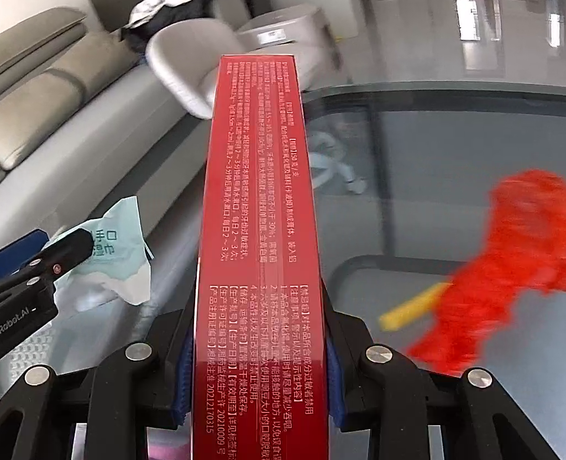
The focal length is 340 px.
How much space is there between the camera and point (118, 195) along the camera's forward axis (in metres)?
0.764

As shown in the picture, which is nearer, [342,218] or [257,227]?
[257,227]

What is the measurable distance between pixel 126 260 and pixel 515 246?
0.227m

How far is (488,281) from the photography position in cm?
17.2

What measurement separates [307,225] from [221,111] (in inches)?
2.29

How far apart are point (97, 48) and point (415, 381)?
4.862 feet

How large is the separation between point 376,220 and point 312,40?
83.8 centimetres

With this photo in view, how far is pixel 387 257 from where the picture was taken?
0.283 m

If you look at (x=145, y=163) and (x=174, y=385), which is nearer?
(x=174, y=385)

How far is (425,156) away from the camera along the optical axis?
1.182 feet

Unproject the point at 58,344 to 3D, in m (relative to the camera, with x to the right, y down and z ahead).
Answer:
(-0.331, 0.178, 0.407)

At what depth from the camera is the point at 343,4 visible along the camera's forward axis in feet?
6.034

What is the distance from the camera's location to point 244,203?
4.28 inches

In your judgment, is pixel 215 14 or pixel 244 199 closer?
pixel 244 199

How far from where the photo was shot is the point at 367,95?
1.566 feet

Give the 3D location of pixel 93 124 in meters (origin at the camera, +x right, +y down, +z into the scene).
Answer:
(-0.479, -0.267, 0.738)

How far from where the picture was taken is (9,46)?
909 millimetres

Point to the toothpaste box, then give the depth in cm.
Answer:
(259,276), 9.8 cm
